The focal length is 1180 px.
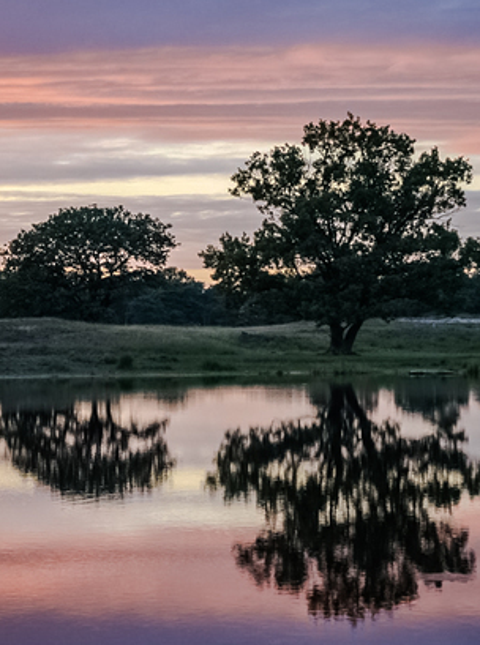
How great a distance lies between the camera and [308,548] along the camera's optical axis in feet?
39.3

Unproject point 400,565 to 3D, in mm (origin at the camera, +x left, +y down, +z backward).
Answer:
(-1514, 2298, -11161)

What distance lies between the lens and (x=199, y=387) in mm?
44404

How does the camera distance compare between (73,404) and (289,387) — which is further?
(289,387)

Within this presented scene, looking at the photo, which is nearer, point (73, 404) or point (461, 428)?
point (461, 428)

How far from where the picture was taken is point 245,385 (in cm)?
4538

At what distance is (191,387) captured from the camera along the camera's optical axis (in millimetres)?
44371

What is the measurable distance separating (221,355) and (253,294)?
18.1 ft

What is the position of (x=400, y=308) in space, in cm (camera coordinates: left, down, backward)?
(-861, -76, -6365)

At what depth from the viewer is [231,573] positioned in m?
10.9

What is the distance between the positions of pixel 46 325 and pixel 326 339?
18.2 meters

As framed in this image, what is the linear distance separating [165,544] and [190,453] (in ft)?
28.4

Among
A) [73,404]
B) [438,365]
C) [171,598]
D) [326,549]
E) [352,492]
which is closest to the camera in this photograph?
[171,598]

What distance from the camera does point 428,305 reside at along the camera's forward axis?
2574 inches

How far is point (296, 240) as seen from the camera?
6420cm

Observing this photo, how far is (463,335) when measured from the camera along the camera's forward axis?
75.6 metres

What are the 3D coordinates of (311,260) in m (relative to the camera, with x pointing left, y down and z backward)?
(-3.92, -3.35, -64.57)

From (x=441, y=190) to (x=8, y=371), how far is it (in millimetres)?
26002

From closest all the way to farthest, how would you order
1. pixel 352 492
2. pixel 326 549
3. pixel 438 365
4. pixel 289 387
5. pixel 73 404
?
pixel 326 549, pixel 352 492, pixel 73 404, pixel 289 387, pixel 438 365

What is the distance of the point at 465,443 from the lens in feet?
72.7

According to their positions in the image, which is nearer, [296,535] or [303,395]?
[296,535]

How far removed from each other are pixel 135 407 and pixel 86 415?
10.4 ft

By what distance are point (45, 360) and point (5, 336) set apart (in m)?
6.12
